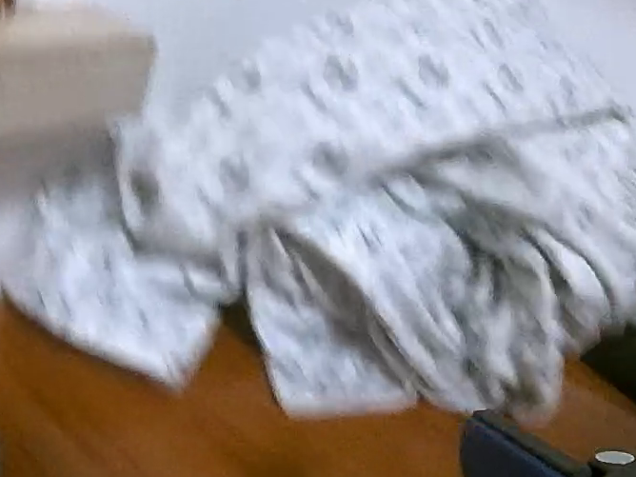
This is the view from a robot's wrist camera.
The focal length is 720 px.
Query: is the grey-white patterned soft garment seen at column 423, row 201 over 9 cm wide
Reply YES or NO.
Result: YES.
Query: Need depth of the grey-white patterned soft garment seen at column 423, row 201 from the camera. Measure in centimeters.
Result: 26.4 cm.
